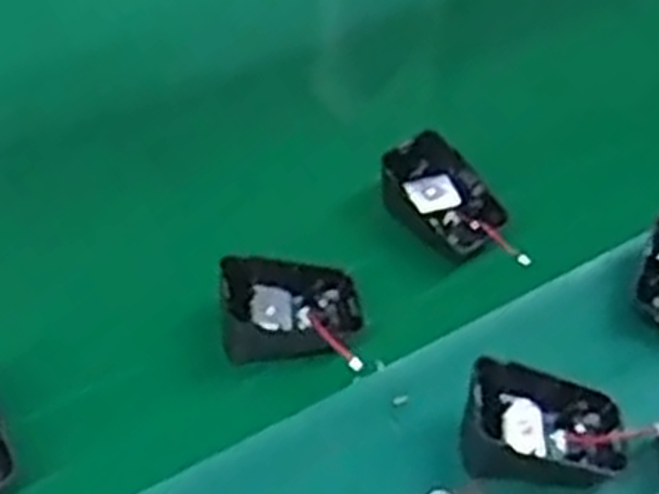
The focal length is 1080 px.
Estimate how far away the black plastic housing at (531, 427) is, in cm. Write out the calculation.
Opposite edges: (461, 422), (623, 422)
Real span ~ 7.1 cm
Apparent span = 623 - 461 = 162 px
Depth = focal length * real span / apparent span = 1080 * 7.1 / 162 = 47.3 cm
